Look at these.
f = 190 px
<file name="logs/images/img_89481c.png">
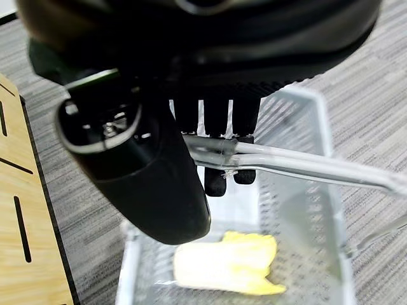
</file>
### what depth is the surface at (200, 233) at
It's 8.5 centimetres away.

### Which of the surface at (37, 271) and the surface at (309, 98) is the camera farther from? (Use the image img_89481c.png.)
It's the surface at (37, 271).

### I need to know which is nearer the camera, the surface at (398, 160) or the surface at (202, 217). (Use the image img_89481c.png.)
Should be the surface at (202, 217).

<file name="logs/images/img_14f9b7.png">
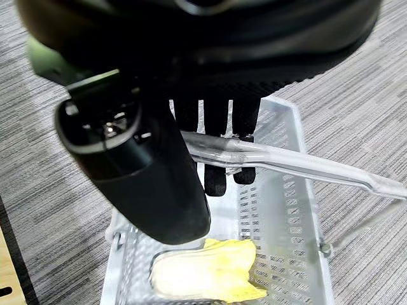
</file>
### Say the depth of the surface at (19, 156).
It's 63.9 centimetres away.

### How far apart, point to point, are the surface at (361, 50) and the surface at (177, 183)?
Looks like 120.2 centimetres.

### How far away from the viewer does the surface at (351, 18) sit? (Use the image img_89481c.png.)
Close to 4.3 centimetres.

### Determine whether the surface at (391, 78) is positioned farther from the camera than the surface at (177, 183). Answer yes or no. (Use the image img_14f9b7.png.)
Yes.

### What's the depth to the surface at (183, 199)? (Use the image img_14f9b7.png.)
Its depth is about 7.2 centimetres.

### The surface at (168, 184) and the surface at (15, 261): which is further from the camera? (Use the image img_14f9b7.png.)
The surface at (15, 261) is deeper.

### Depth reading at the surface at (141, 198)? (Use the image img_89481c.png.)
Maybe 6.2 centimetres.

